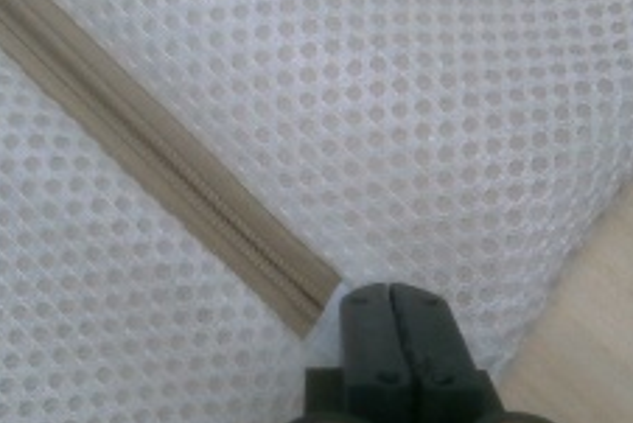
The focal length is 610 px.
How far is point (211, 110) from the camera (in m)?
0.099
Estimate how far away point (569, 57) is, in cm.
9.6
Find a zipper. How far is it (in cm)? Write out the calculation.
Pixel: (130, 130)
Endpoints: (107, 149), (156, 99)
Apparent span = √((156 − 107)² + (149 − 99)²) = 70 px
Physical span ≈ 1.1 cm
Distance from the camera = focal length × physical span / apparent span = 610 × 1.1 / 70 = 9.6 cm
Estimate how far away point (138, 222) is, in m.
0.096
